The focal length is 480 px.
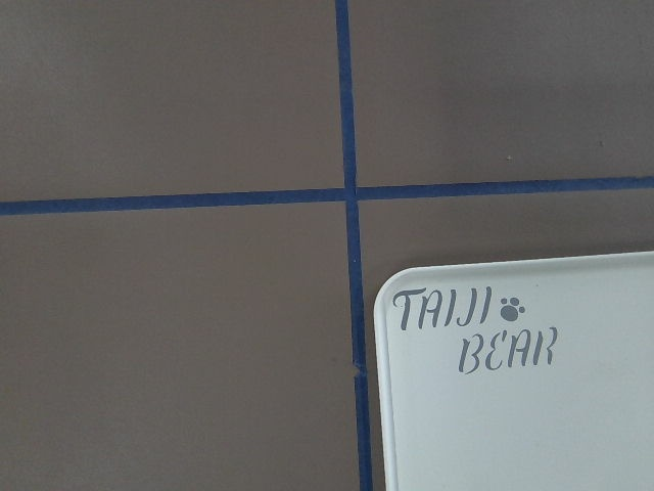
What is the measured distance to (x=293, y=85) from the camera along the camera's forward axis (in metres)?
0.369

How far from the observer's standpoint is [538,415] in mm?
372

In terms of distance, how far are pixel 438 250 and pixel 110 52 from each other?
29.3cm

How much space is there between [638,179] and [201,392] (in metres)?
0.386

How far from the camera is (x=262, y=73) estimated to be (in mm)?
367

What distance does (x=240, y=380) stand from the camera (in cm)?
36.0

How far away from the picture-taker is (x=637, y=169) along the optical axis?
38.7 centimetres

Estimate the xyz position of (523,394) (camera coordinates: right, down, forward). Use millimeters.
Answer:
(154, 114, 372)

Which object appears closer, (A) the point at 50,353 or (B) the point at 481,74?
(A) the point at 50,353

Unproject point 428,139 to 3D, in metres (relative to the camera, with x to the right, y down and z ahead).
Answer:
(0.080, -0.086, 0.375)

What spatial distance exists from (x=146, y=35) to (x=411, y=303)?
28.9 centimetres

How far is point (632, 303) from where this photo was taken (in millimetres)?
381

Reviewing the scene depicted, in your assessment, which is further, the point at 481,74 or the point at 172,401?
the point at 481,74

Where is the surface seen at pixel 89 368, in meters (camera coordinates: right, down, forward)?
(-0.177, 0.089, 0.353)

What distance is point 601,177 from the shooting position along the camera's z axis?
0.384 meters

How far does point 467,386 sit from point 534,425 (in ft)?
0.204

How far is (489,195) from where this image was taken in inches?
14.86

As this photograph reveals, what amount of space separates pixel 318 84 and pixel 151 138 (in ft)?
0.440

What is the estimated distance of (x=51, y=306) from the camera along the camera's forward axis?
0.352 metres

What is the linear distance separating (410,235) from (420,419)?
142 millimetres
